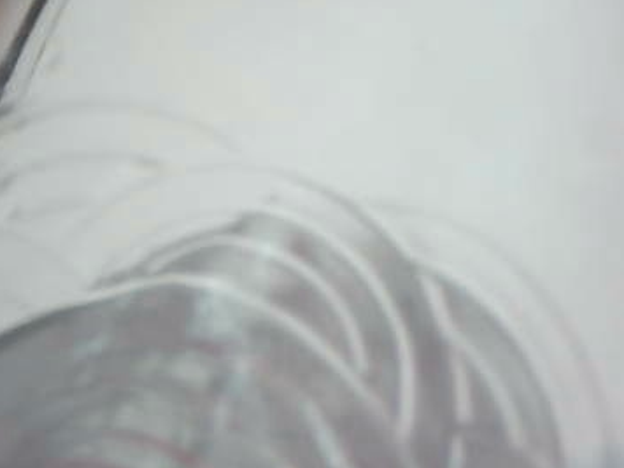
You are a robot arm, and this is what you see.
Measured in 3D, the distance from the spot at (241, 74) to the spot at (484, 155) is 4.1 inches.
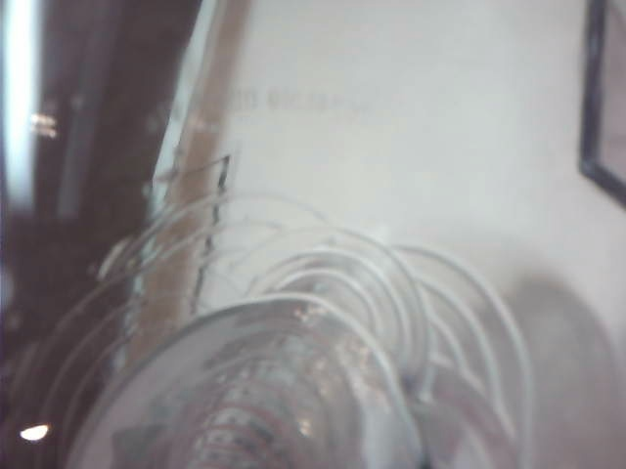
Measured in 3D, the distance from the spot at (496, 230) to the spot at (537, 238) is 0.7 inches.
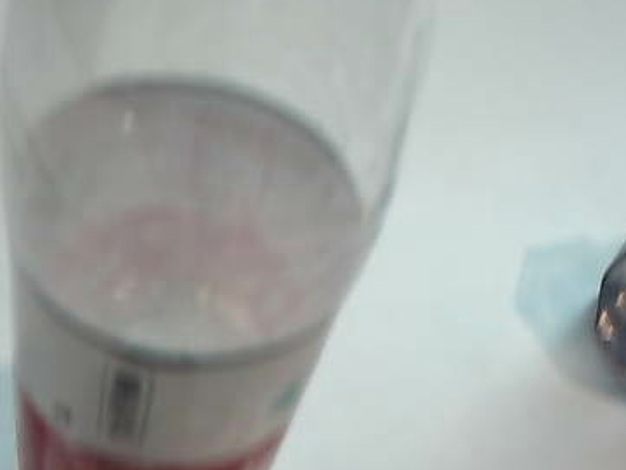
Measured in 3D, the distance from the spot at (429, 337) to the spot at (370, 366) is 1.2 inches.
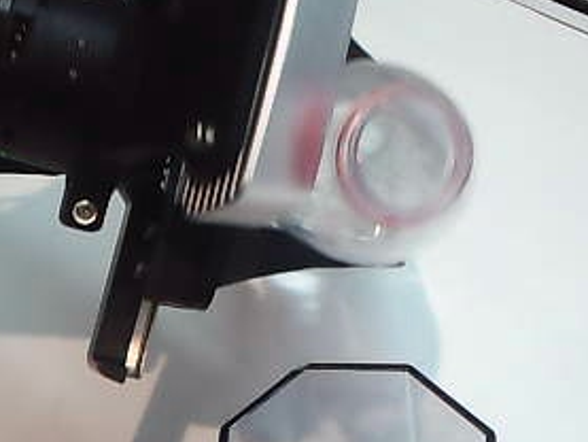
Measured in 3D, the distance from the spot at (115, 338) to the spot at (213, 79) is 3.8 inches.
